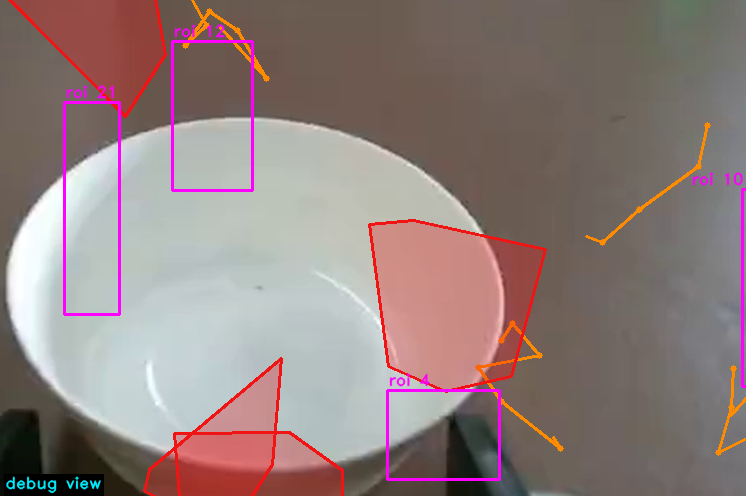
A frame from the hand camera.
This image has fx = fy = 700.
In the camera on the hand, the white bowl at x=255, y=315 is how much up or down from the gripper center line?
up by 0.7 cm
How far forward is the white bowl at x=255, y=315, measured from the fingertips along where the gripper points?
5.8 cm
